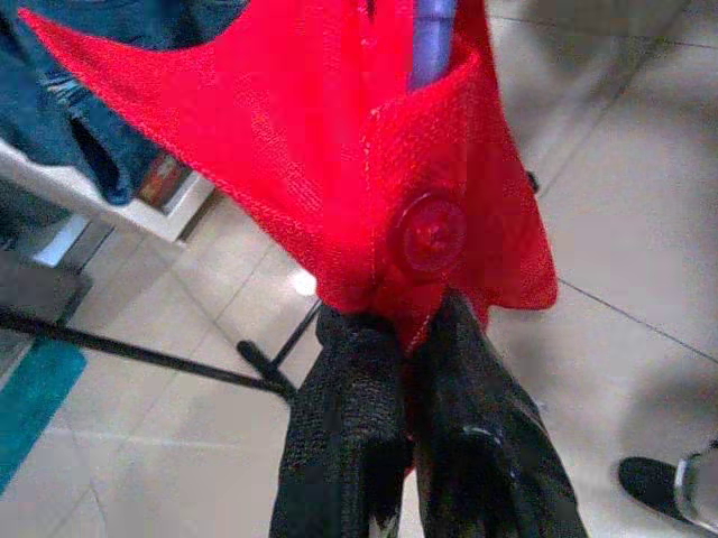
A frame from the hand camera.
Distance of the surface at (x=371, y=203) from camera < 8 cm?
1. No
2. Yes
Answer:
2
Distance of the surface at (x=414, y=356) from camera < 4 cm?
1. Yes
2. No
Answer:
2
Distance of the surface at (x=440, y=39) from camera < 11 cm?
1. No
2. Yes
Answer:
2
